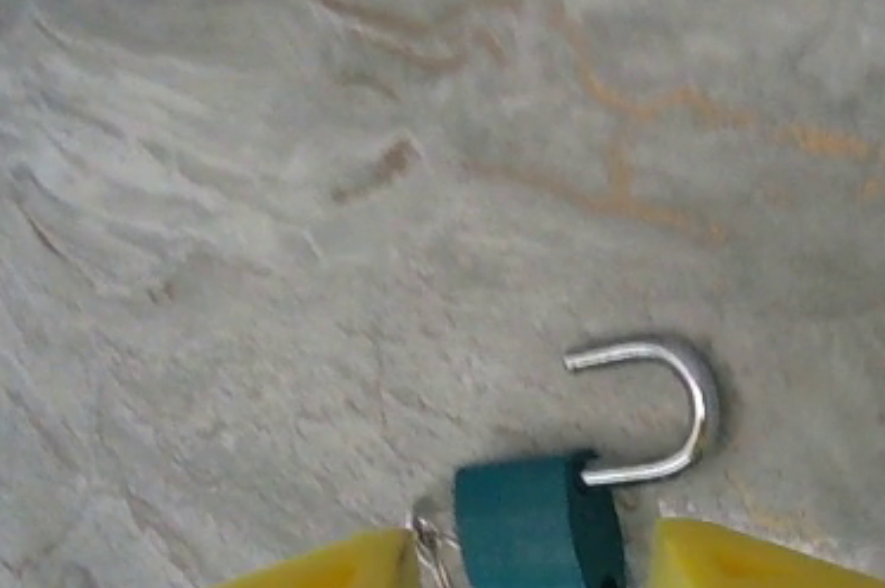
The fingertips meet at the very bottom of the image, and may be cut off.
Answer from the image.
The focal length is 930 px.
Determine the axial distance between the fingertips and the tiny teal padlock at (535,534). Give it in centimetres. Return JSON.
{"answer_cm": 3.4}
